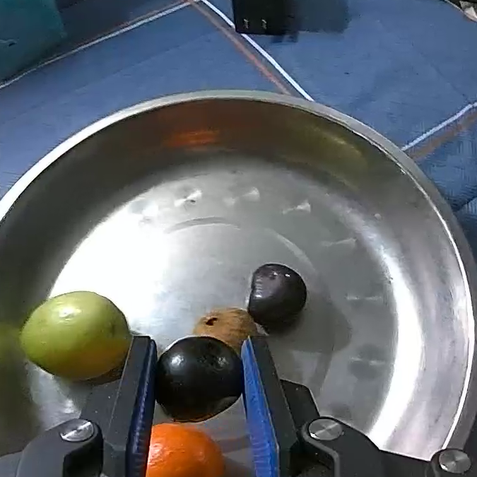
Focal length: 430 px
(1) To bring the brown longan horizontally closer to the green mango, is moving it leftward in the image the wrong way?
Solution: no
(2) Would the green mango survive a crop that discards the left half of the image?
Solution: no
